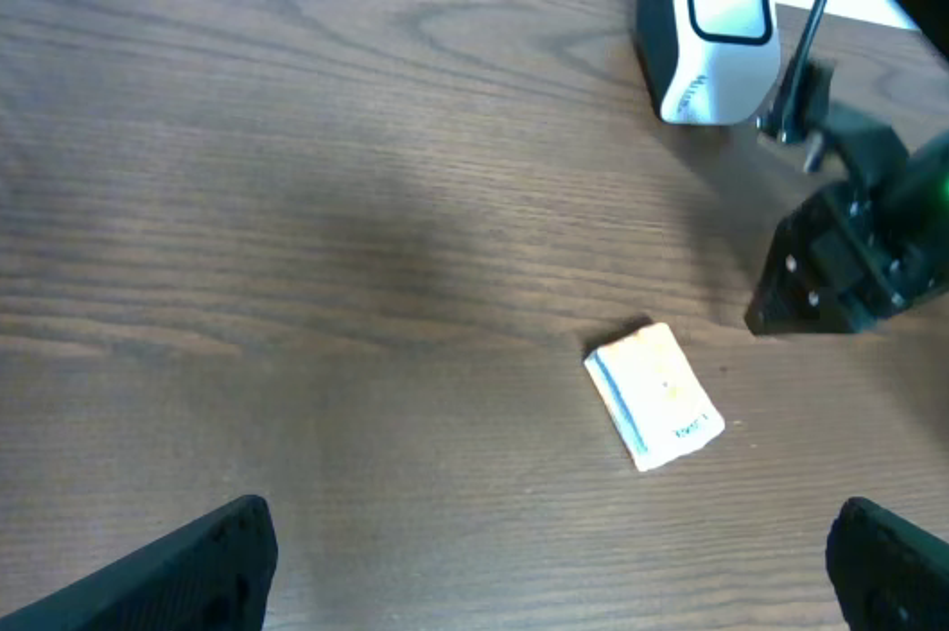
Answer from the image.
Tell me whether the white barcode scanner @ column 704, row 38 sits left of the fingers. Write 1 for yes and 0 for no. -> 0
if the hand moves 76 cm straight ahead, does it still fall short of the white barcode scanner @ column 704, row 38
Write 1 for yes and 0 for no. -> 0
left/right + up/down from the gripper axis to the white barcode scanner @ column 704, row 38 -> right 10.5 cm / up 7.3 cm
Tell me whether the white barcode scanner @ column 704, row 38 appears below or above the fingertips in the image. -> above
